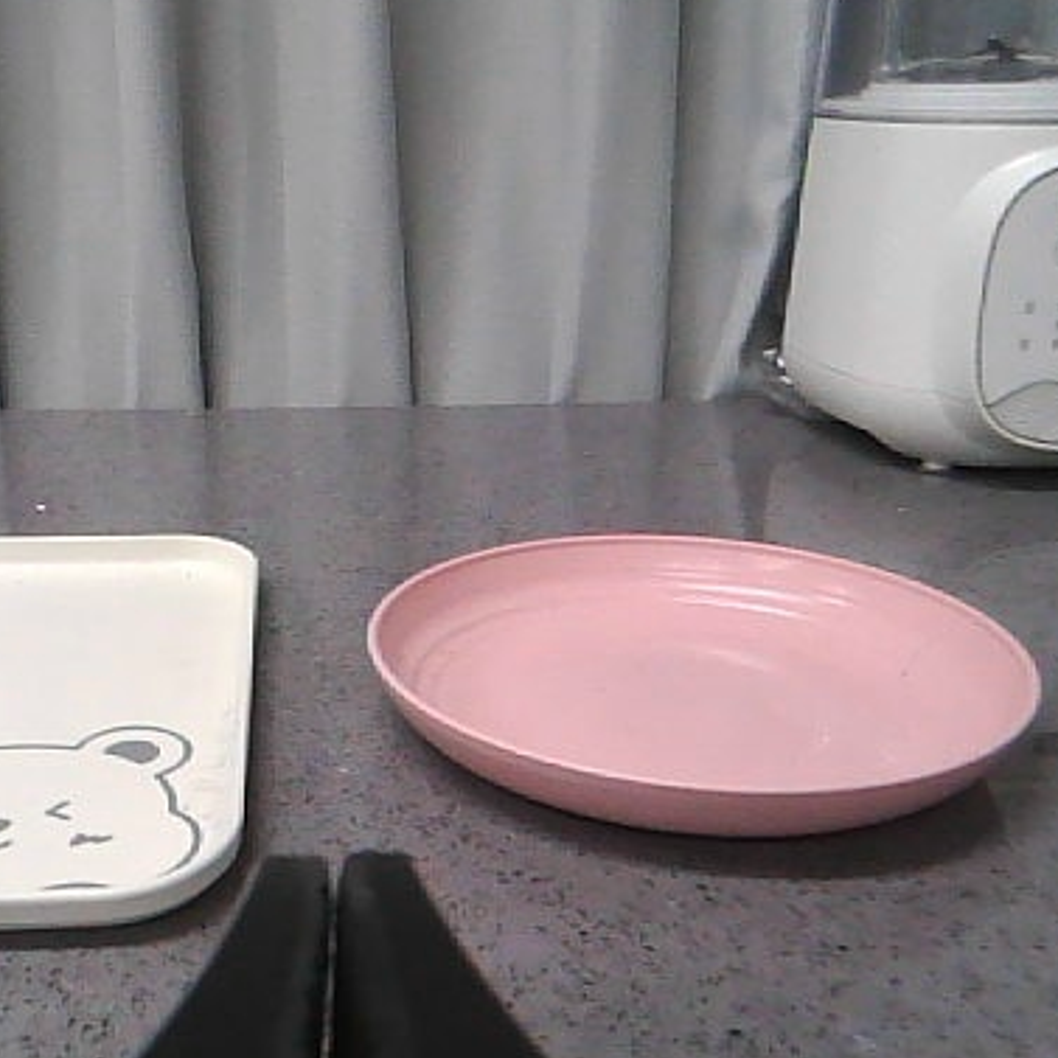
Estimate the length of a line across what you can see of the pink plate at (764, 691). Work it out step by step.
True size ≈ 18.7 cm
Opposite edges: (372, 654), (1031, 717)
Apparent size = sqrt((1031 - 372)^2 + (717 - 654)^2) = 662 px
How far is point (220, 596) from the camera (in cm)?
53.3
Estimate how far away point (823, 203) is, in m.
0.729
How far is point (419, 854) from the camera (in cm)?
36.8
